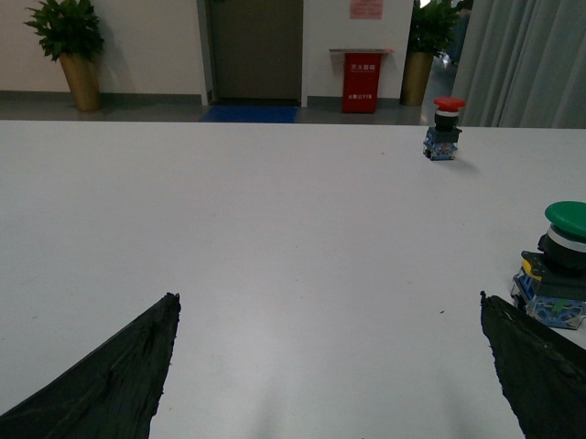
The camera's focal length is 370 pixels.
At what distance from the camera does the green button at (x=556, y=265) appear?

8.3 inches.

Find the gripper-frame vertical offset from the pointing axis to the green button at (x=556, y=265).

2.3 inches down.

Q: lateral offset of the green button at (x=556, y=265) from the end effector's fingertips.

5.7 inches right.

